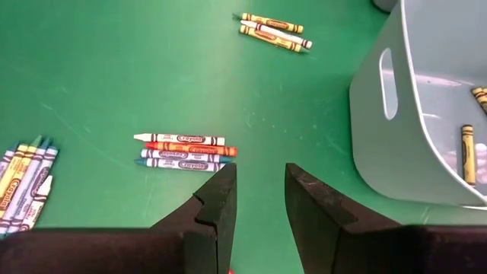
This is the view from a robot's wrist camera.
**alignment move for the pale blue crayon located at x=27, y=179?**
Shift 21.1 centimetres to the left and 6.3 centimetres down.

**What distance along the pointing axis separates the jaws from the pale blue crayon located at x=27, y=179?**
10.3 centimetres forward.

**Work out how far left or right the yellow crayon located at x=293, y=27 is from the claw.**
Around 5.3 centimetres to the right.

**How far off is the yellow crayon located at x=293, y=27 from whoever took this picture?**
It's 31.3 centimetres away.

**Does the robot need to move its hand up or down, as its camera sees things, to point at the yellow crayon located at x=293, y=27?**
Looks like up.

